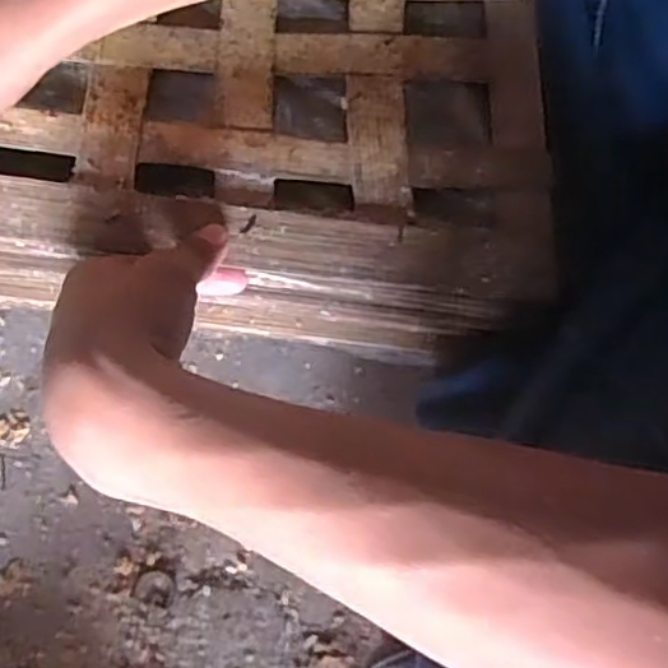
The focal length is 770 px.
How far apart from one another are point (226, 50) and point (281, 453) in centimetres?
23.8

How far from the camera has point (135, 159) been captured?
0.383 metres

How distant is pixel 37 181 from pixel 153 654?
0.272 metres

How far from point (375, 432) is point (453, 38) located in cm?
24.5

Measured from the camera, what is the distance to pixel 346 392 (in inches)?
19.00

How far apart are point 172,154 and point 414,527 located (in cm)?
22.8

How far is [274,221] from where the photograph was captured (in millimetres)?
386

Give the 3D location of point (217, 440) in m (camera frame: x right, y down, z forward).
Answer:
(-0.040, 0.032, 0.261)

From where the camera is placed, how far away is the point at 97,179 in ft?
1.235

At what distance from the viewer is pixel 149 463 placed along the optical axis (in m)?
0.265

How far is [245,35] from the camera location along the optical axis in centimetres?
39.8

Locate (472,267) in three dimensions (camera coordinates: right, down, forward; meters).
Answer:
(0.066, -0.037, 0.398)

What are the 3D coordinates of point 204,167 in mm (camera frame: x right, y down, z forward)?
(-68, -88, 389)

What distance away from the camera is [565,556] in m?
0.243

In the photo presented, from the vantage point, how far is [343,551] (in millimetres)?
255

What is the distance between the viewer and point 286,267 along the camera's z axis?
38.3 centimetres
